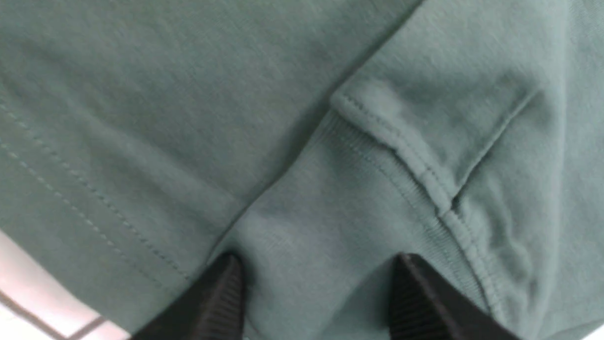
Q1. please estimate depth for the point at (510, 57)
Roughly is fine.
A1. 10 cm

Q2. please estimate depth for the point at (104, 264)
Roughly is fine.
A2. 11 cm

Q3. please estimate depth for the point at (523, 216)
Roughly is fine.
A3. 12 cm

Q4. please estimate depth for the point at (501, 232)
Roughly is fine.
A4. 12 cm

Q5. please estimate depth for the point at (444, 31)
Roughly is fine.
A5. 10 cm

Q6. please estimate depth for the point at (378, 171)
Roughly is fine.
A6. 11 cm

